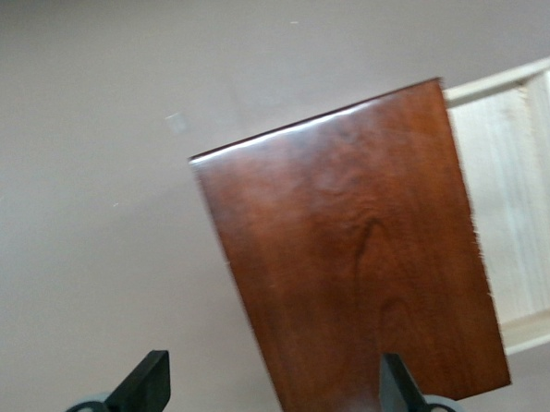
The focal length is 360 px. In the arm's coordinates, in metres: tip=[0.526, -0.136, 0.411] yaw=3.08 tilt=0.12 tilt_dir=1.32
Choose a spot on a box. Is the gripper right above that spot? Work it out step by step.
Box: at (352, 249)
Where the gripper would land: (293, 245)
Error right in the image: about 0.060 m
Error up in the image: about -0.005 m
Image right, in the arm's axes = (cos(yaw), sin(yaw)) = (cos(3.08), sin(3.08)) = (-0.998, 0.062)
Image up, in the arm's axes = (-sin(yaw), cos(yaw)) = (-0.062, -0.998)
Move = error right * image right + error up * image up = 0.060 * (-0.998, 0.062) + (-0.005) * (-0.062, -0.998) = (-0.060, 0.009) m
New position = tip + move = (0.526, -0.136) + (-0.060, 0.009) = (0.466, -0.127) m
Distance to move = sqrt((-0.060)^2 + 0.009^2) = 0.061 m
Lined up (within 0.02 m)? 0.061 >= 0.02, so no
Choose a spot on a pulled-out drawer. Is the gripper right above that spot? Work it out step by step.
Pulled-out drawer: at (526, 194)
Where the gripper would land: (293, 245)
Error right in the image: about 0.293 m
Error up in the image: about 0.038 m
Image right, in the arm's axes = (cos(yaw), sin(yaw)) = (cos(3.08), sin(3.08)) = (-0.998, 0.062)
Image up, in the arm's axes = (-sin(yaw), cos(yaw)) = (-0.062, -0.998)
Move = error right * image right + error up * image up = 0.293 * (-0.998, 0.062) + 0.038 * (-0.062, -0.998) = (-0.295, -0.020) m
New position = tip + move = (0.526, -0.136) + (-0.295, -0.020) = (0.231, -0.156) m
Distance to move = sqrt((-0.295)^2 + (-0.020)^2) = 0.296 m
Lined up (within 0.02 m)? 0.296 >= 0.02, so no
